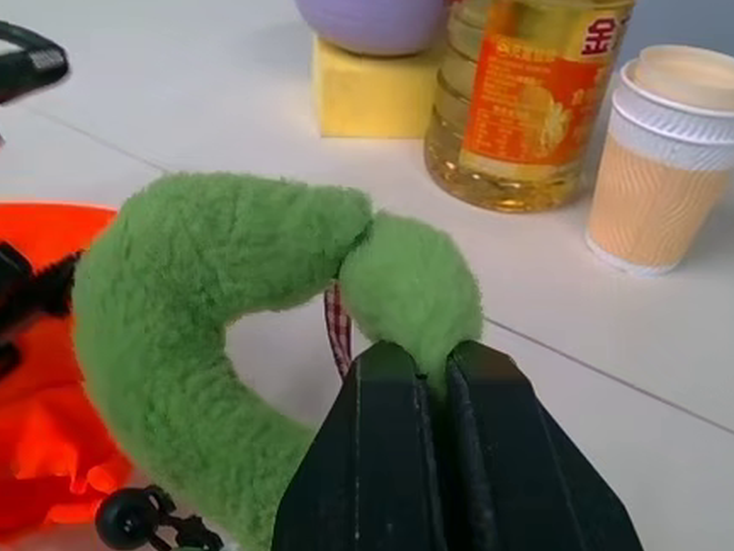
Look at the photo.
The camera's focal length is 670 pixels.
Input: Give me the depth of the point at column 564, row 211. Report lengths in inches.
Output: 15.9 inches.
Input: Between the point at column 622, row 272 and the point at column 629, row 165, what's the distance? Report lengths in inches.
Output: 2.2 inches.
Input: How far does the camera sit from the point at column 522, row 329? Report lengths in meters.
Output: 0.321 meters.
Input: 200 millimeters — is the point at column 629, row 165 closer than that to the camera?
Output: Nope.
